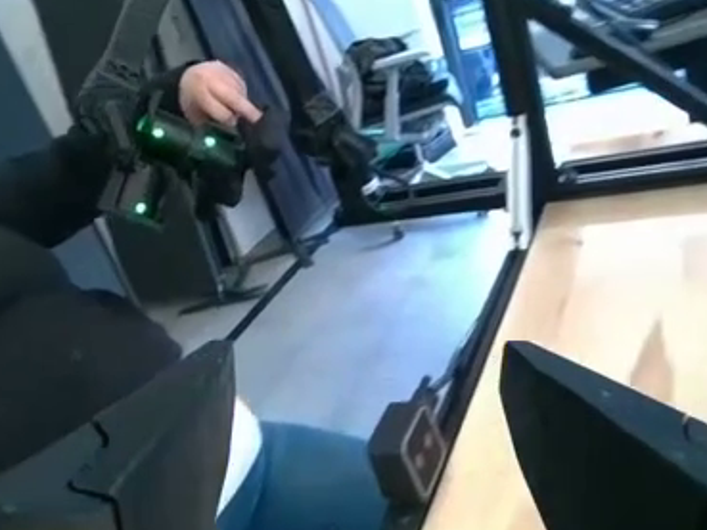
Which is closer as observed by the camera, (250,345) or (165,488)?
(165,488)

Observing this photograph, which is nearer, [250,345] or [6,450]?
[6,450]

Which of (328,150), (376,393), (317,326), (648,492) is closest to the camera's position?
(648,492)

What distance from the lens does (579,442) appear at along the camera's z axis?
82 millimetres

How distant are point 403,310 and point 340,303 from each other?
329mm

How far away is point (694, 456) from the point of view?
0.067 m

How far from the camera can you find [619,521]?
0.244 ft

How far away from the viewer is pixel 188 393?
81 millimetres

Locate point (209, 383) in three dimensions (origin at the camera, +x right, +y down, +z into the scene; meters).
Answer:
(-0.020, 0.017, 0.086)

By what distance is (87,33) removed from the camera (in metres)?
2.710

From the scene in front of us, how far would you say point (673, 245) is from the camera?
57.1 centimetres

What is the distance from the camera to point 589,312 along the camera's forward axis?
524 millimetres

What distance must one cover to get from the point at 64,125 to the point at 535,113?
2.802 metres

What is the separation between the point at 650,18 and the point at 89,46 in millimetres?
2476

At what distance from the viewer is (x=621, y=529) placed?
0.243ft

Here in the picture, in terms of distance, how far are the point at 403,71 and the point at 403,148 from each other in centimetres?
48.7

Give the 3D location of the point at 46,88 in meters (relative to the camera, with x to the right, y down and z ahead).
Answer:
(-1.460, -0.838, 2.841)

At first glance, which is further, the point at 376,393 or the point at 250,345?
the point at 250,345

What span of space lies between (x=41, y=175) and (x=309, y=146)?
32.4 centimetres

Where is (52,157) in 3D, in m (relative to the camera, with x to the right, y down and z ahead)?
(-0.357, -0.127, 0.711)

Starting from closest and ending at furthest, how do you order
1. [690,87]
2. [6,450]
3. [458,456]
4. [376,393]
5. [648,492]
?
1. [648,492]
2. [458,456]
3. [6,450]
4. [690,87]
5. [376,393]

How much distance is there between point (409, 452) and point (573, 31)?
47.0cm

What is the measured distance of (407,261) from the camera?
8.879ft
